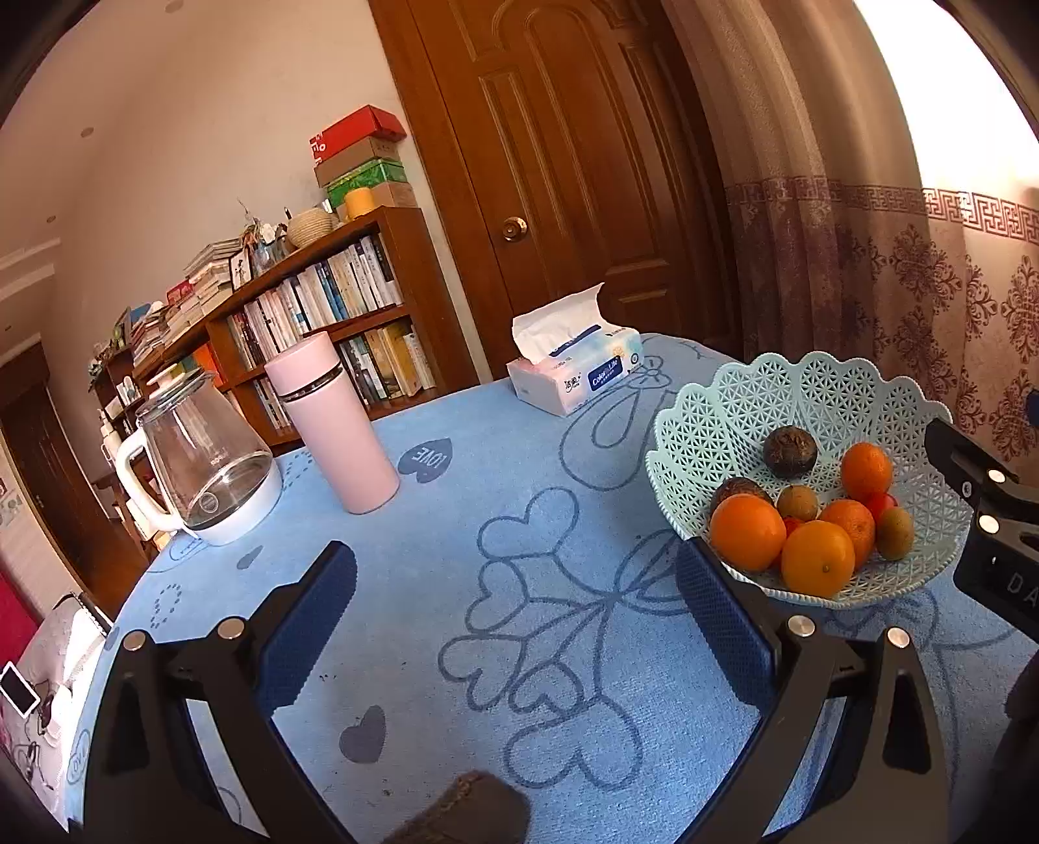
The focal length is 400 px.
If the tissue pack were moved halfway toward the small brown fruit at (799, 502), would it then be right of the small brown fruit at (799, 502) in the camera's view?
no
In this photo, which way should my eyes move to go from the small brown fruit at (799, 502) to the tissue pack, right or left?
left
If the image were displayed upside down on a monitor, which of the tissue pack or the small brown fruit at (799, 502) would a viewer see further up the screen?
the small brown fruit
